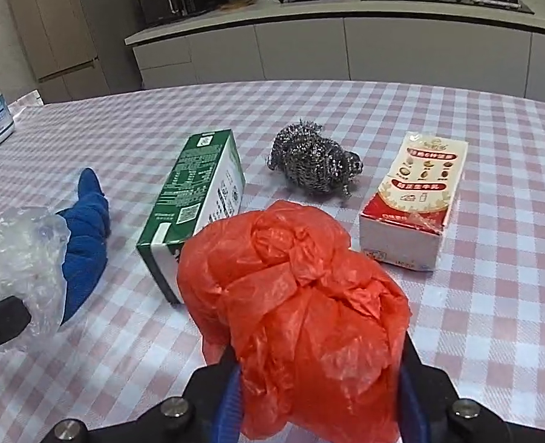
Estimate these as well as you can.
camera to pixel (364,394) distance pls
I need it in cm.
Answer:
8 cm
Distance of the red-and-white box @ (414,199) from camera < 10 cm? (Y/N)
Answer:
N
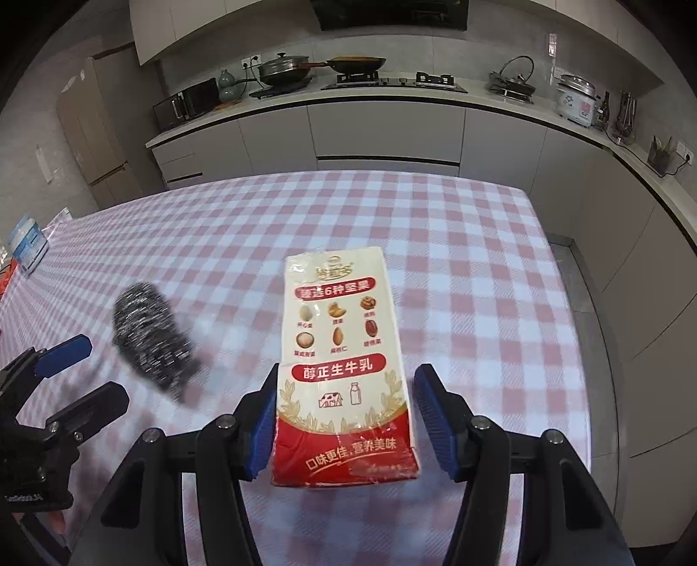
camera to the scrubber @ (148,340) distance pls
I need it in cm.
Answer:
11 cm
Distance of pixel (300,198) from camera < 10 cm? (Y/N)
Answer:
N
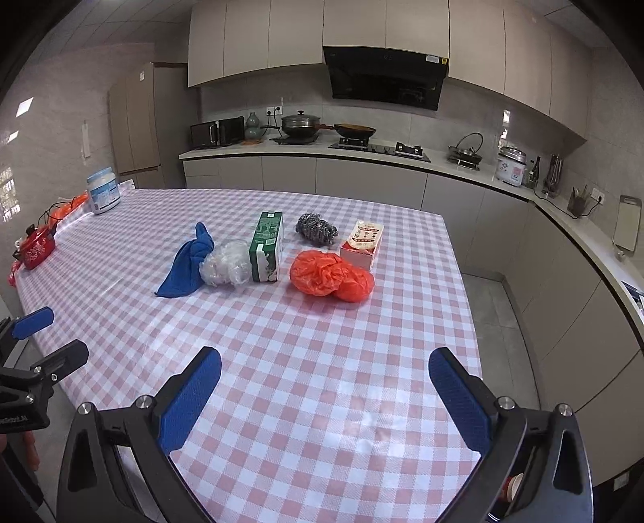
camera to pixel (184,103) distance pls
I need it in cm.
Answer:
169 cm
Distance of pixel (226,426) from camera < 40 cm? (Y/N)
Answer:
Y
